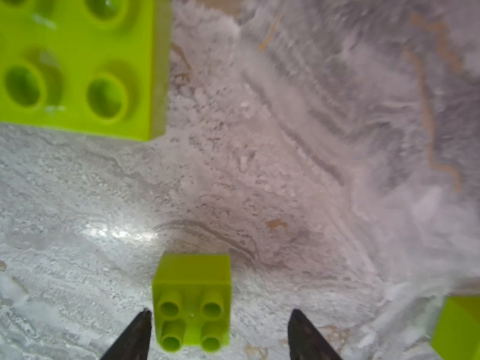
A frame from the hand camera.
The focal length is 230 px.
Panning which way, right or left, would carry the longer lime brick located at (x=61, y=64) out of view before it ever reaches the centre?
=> Right
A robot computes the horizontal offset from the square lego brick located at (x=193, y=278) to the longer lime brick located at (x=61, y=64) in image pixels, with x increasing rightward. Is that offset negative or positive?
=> Negative
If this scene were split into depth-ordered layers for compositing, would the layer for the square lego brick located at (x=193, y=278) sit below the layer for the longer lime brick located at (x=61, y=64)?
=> Yes
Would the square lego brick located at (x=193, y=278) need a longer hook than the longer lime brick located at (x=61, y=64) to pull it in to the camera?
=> Yes
